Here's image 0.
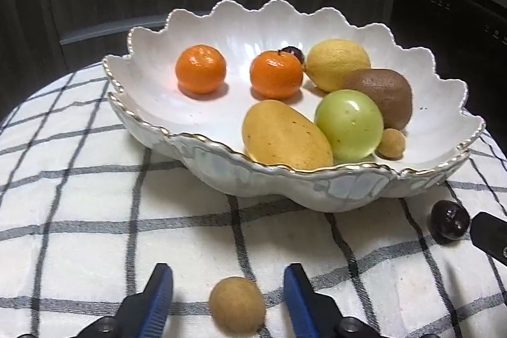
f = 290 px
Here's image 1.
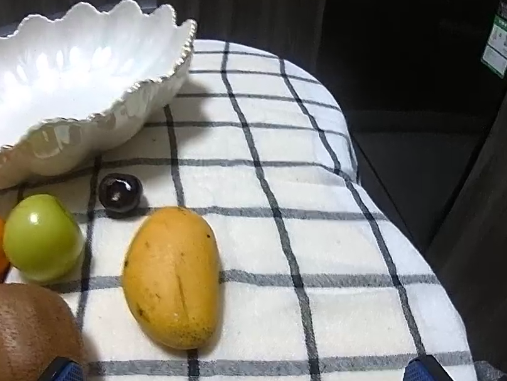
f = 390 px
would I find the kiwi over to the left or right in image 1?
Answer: left
